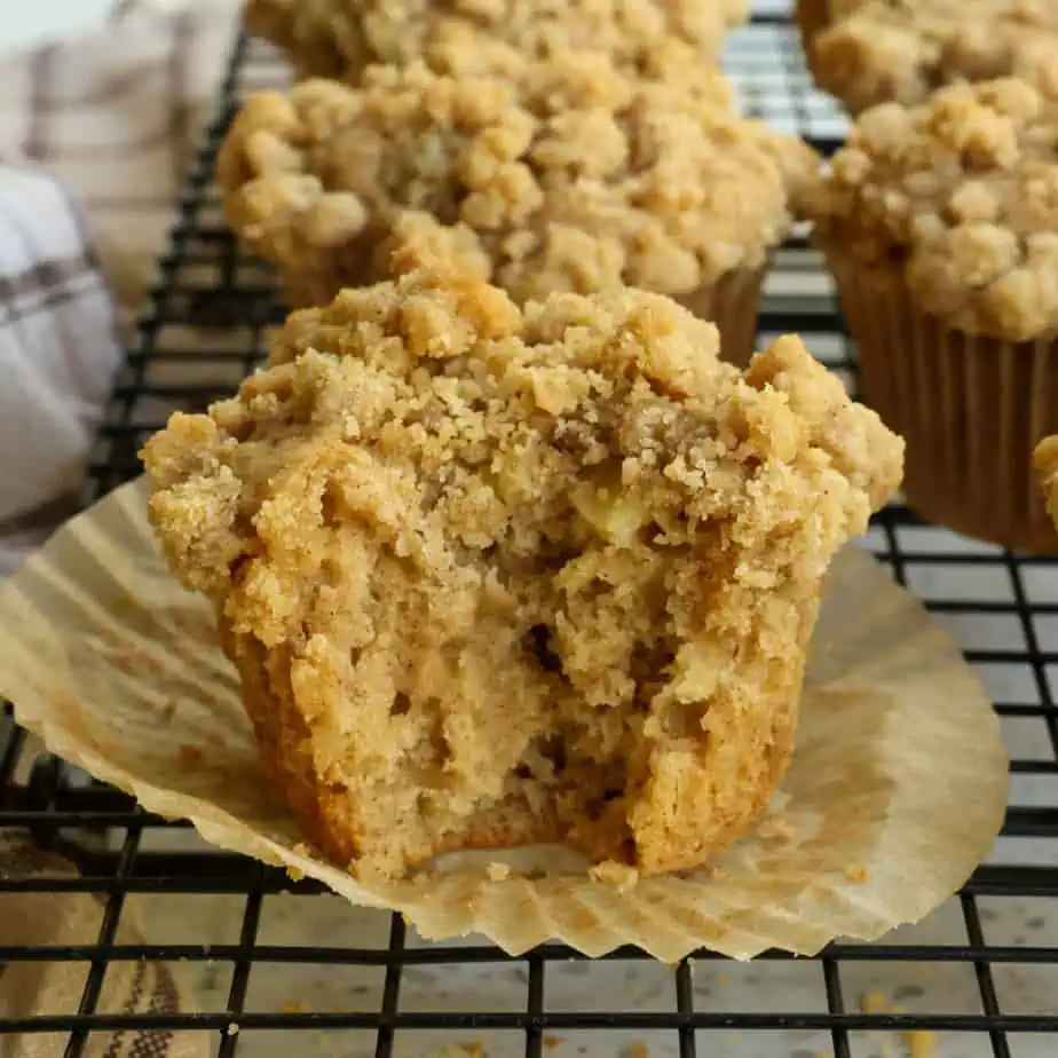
**Question:** What does the blurred background muffin near column 521, row 183 measure lengthwise in centimeters?
**Answer:** 7.6

**Question:** From this vantage point, how far off is the blurred background muffin near column 521, row 183 in centimeters?
**Answer:** 28.5

**Question:** gripper aperture needed for the muffin near column 516, row 567 in centimeters?
**Answer:** 7.1

**Question:** i need the depth for the muffin near column 516, row 567
Give it in centimeters.
**Answer:** 25.0

